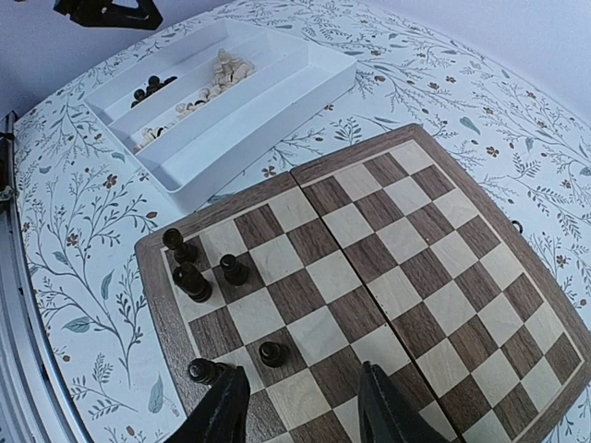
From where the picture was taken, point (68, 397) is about 18 centimetres away.
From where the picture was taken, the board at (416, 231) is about 23 centimetres away.
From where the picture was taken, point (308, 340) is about 19 centimetres away.
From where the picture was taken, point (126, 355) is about 21 centimetres away.
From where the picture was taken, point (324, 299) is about 20 centimetres away.
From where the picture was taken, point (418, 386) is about 17 centimetres away.
